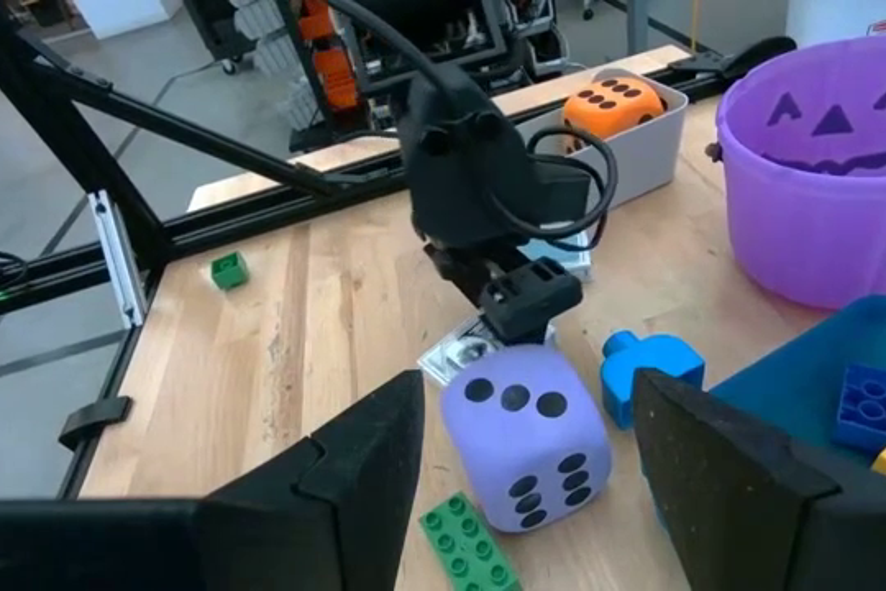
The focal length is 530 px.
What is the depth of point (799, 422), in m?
0.329
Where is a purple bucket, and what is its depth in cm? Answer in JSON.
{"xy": [857, 123], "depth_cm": 41.7}
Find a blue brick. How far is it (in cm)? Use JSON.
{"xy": [872, 421], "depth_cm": 29.7}
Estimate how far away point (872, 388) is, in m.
0.313
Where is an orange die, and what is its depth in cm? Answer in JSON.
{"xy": [616, 104], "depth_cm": 50.7}
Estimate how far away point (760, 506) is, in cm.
6.5
